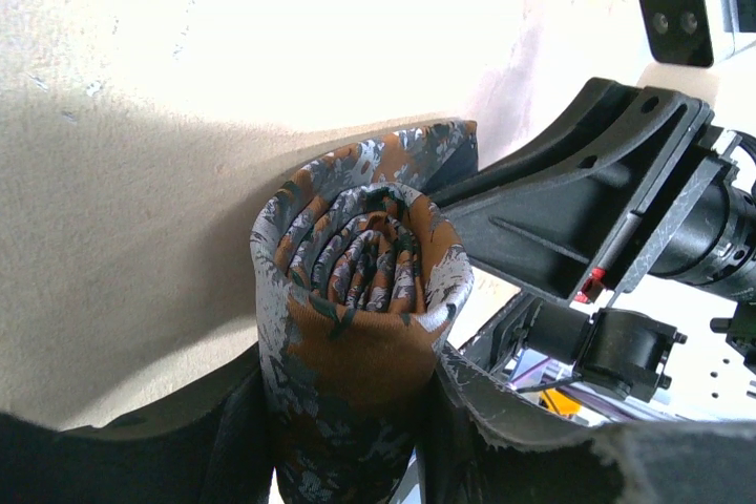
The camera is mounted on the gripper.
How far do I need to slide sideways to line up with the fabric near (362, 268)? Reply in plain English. Seen from the wrist camera, the fabric is offset from the fingertips by 2 mm right.
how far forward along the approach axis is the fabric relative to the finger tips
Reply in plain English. The axial distance from the jaws to the fabric is 10 mm.
